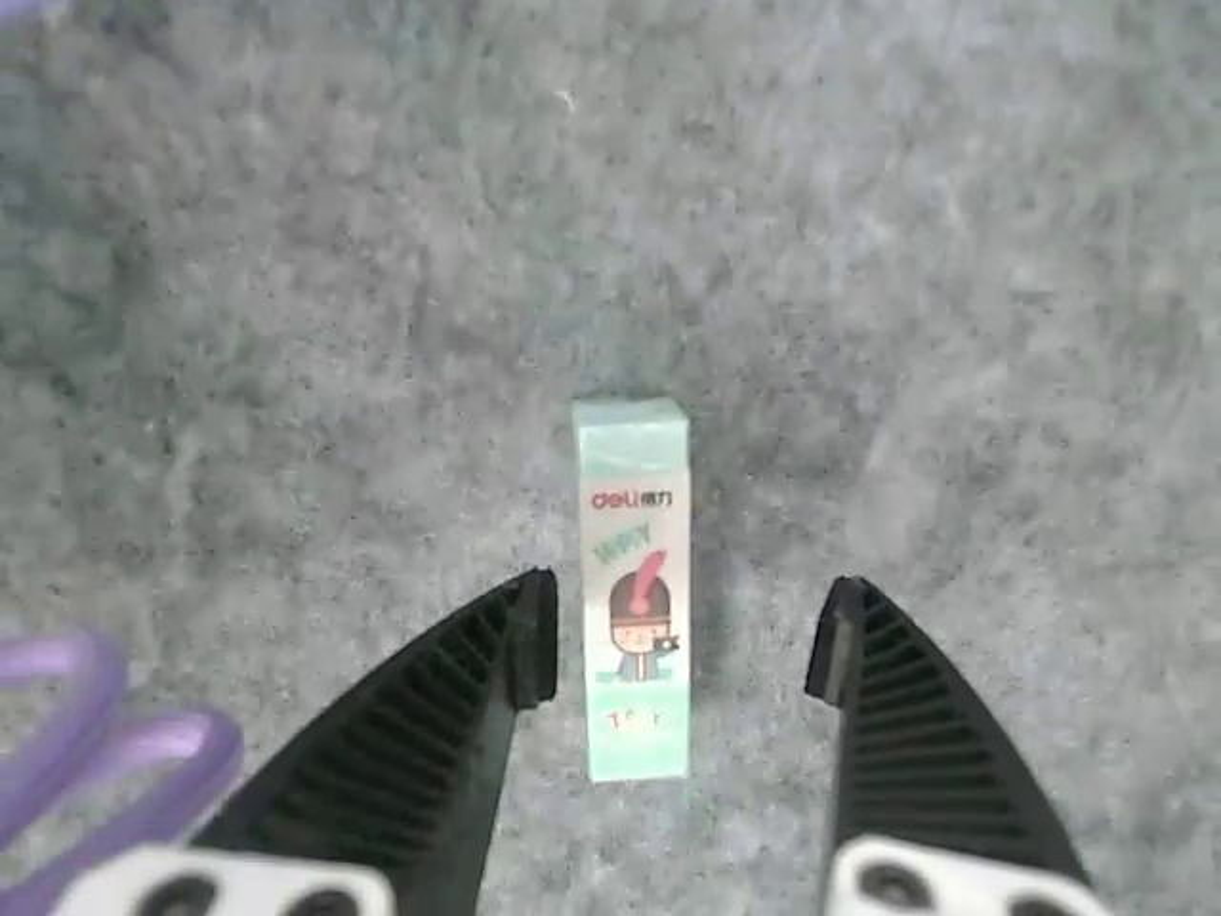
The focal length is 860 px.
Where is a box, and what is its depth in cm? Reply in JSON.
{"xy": [630, 439], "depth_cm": 12.0}
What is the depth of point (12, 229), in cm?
13.0
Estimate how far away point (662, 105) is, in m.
0.12
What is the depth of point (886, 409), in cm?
13.5
